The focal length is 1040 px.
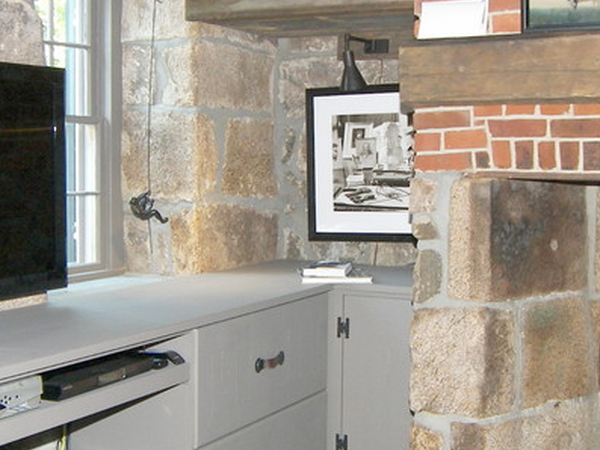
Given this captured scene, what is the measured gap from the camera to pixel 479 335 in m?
3.11

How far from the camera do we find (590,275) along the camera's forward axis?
3.47 m

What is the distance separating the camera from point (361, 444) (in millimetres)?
3765

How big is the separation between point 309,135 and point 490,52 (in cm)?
154

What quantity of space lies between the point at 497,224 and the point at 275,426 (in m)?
1.00

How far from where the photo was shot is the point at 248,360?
325 cm

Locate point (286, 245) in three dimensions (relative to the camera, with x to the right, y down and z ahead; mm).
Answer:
(-61, 91, 4585)

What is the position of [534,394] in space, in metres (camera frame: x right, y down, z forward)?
(0.74, 0.53, 3.28)

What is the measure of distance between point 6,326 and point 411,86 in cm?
134

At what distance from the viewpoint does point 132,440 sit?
308 cm

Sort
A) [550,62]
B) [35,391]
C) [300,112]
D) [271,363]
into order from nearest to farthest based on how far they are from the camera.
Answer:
[35,391], [550,62], [271,363], [300,112]

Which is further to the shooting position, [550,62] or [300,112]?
[300,112]

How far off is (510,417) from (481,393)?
155 millimetres

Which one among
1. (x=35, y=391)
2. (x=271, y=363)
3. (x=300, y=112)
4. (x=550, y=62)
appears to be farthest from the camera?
(x=300, y=112)

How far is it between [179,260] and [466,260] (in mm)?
1321

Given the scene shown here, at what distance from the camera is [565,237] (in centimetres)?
337

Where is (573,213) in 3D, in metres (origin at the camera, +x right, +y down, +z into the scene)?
(0.89, -0.04, 3.39)

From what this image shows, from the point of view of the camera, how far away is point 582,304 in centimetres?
344

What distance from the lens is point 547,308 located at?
3.31 meters

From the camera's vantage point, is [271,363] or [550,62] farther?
[271,363]

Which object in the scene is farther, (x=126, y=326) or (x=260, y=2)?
(x=260, y=2)

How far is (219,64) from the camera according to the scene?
161 inches

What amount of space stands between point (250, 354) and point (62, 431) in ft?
2.06
